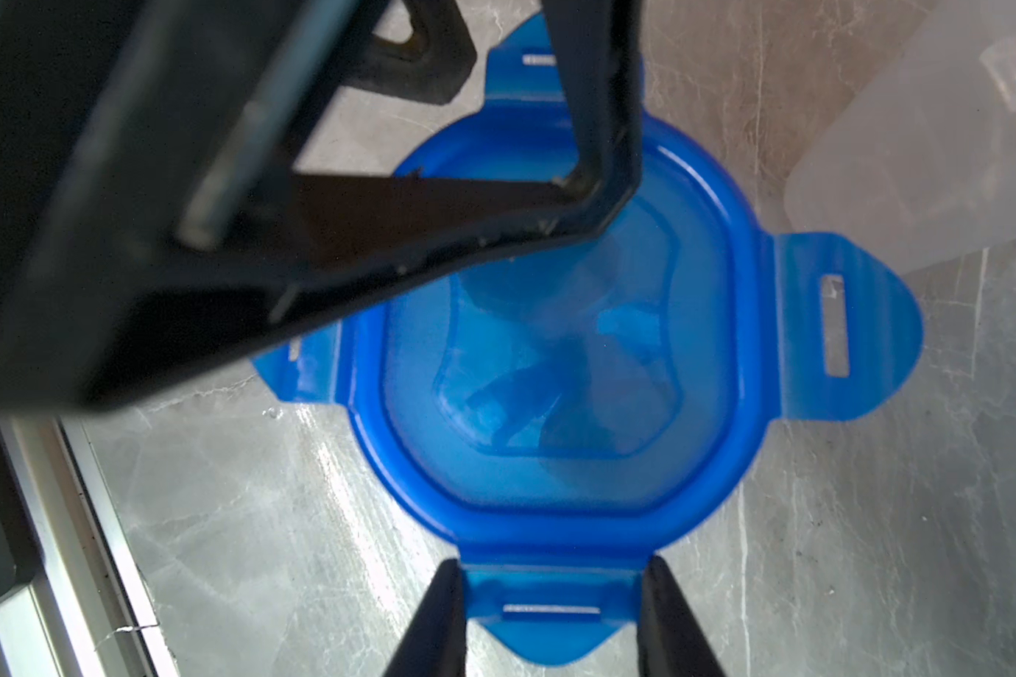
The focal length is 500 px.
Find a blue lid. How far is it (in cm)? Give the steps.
Position in the image: (558, 345)
Edges: (415, 516), (754, 221)
Span in the image = √((754 − 415)² + (516 − 221)²) = 449 px
Real span ≈ 8.1 cm
Distance from the camera = focal length × real span / span in the image = 500 × 8.1 / 449 = 9.0 cm
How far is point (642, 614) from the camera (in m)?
0.087
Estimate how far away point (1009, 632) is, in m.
0.212
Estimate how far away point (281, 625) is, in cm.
22.5
